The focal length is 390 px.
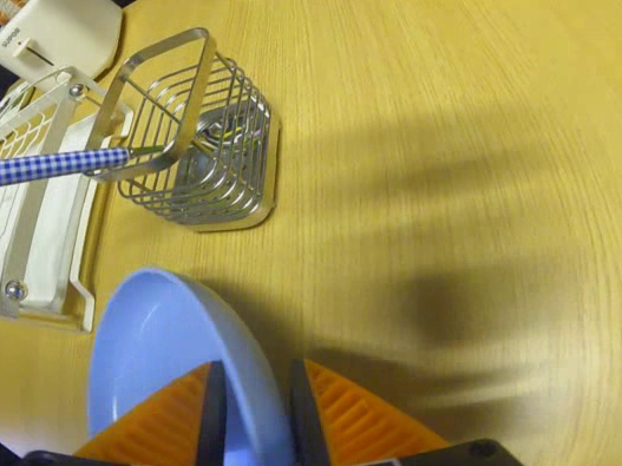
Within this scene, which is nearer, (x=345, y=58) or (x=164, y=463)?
(x=164, y=463)

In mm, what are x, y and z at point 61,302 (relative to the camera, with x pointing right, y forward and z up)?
(-194, 256, -67)

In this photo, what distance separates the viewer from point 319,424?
0.330ft

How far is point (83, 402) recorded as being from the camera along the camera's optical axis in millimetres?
246

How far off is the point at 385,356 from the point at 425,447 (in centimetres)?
10.3

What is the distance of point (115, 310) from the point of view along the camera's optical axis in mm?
216

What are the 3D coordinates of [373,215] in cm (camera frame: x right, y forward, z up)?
(3.6, 21.8, 1.1)

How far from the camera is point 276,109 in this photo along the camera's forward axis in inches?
10.89

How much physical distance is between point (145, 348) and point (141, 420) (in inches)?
5.51

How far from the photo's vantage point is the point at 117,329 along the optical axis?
0.727 feet

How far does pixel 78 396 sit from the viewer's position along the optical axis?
25.0 centimetres

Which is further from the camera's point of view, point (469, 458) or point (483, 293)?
point (483, 293)

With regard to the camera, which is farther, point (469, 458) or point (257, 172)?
point (257, 172)

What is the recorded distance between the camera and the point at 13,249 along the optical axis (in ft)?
0.661

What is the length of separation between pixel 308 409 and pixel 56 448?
304 millimetres

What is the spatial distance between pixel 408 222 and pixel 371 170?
0.045 metres

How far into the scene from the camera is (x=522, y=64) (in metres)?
0.212

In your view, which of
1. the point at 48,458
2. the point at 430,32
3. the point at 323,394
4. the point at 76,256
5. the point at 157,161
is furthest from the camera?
the point at 76,256

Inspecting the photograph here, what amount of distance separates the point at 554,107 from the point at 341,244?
168 mm

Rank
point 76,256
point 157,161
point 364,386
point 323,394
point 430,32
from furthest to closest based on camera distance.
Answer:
1. point 76,256
2. point 430,32
3. point 364,386
4. point 157,161
5. point 323,394

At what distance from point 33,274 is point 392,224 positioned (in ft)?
1.147

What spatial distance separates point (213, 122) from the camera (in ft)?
0.810

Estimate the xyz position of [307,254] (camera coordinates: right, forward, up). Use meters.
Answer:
(-0.002, 0.226, -0.014)
